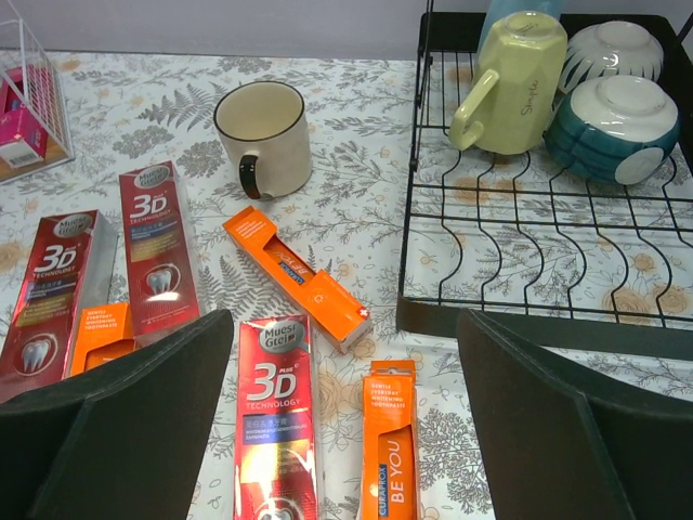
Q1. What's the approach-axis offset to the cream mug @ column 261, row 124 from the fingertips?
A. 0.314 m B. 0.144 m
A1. A.

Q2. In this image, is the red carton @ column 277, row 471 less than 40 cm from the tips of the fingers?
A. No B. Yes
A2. B.

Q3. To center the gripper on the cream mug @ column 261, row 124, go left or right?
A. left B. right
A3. A.

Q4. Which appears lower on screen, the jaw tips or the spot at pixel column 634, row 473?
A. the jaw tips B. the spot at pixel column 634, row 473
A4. B.

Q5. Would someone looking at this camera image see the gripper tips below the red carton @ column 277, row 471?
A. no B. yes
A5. A.

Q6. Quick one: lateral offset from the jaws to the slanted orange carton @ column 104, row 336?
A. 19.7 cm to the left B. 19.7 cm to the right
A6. A.

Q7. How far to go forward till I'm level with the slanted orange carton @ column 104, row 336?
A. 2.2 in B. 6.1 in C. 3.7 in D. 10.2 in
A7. C.

